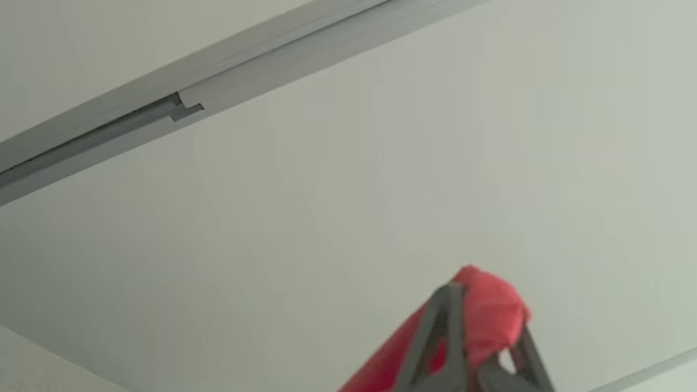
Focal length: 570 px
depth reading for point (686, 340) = 105.8 centimetres.
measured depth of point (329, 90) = 64.3 centimetres.
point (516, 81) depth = 66.2 centimetres.
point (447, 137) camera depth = 69.7 centimetres.
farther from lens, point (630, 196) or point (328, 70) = Point (630, 196).
